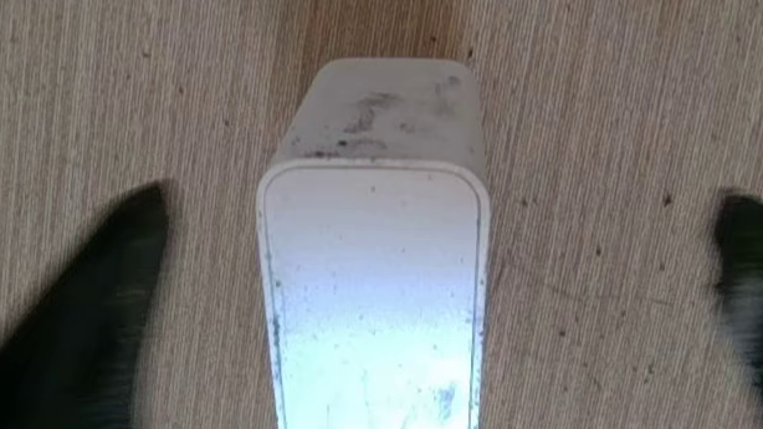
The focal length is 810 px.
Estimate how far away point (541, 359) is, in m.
0.174
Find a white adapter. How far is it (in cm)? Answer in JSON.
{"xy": [372, 189], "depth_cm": 10.3}
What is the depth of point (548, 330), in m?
0.172
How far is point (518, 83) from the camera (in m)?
0.165
